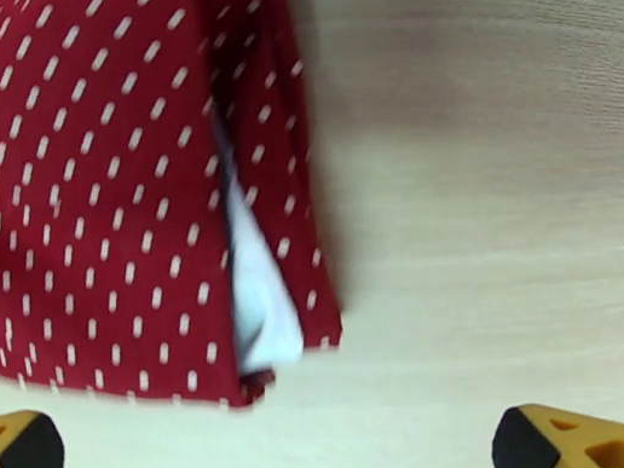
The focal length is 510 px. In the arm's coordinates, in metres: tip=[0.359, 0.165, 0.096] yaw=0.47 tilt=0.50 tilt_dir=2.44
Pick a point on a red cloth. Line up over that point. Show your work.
Red cloth: at (5, 92)
Where the gripper would land: (322, 344)
Gap right in the image ≈ -0.109 m
Gap up in the image ≈ 0.086 m
Image right, in the arm's axes = (cos(yaw), sin(yaw)) = (cos(0.47), sin(0.47)) = (0.892, 0.453)
Image up, in the arm's axes = (-sin(yaw), cos(yaw)) = (-0.453, 0.892)
Move = gap right · image right + gap up · image up = -0.109 · (0.892, 0.453) + 0.086 · (-0.453, 0.892) = (-0.136, 0.027) m
Goal = tip + move = (0.359, 0.165) + (-0.136, 0.027) = (0.223, 0.192) m
Length of the move = √((-0.136)² + 0.027²) = 0.139 m
Lined up to begin with (within 0.02 m)? 0.139 ≥ 0.02, so no
